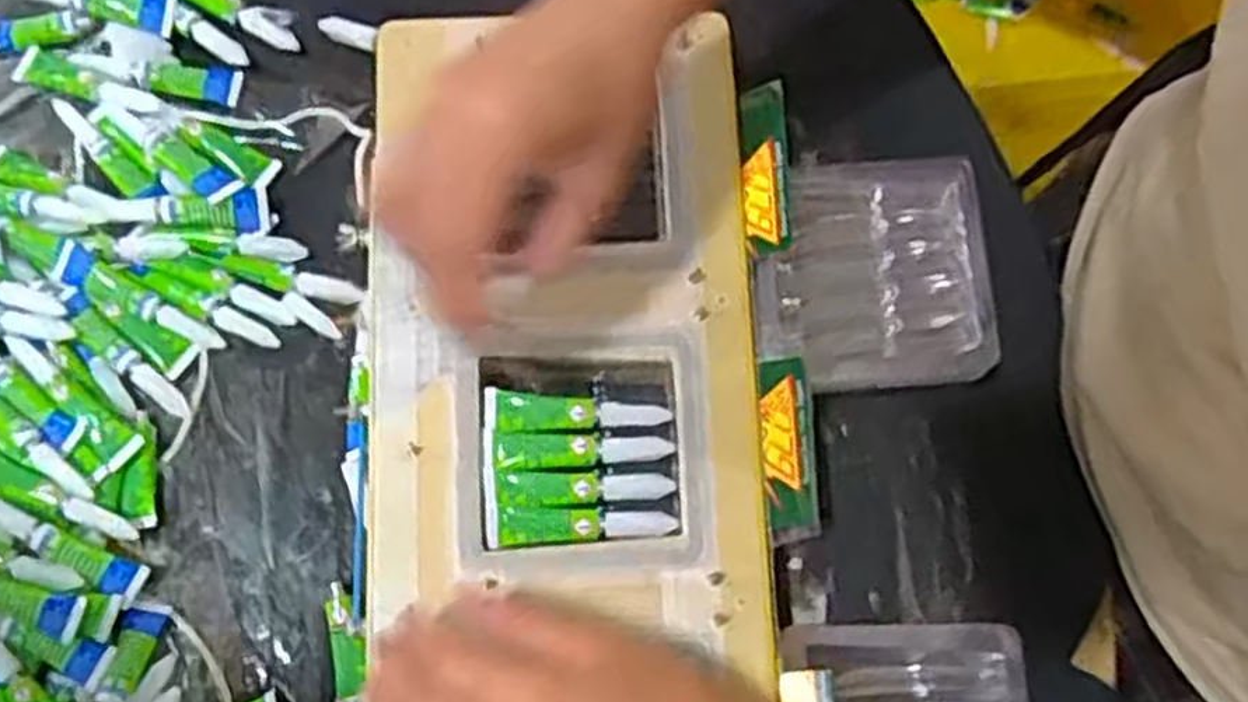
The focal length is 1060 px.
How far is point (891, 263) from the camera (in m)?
0.481
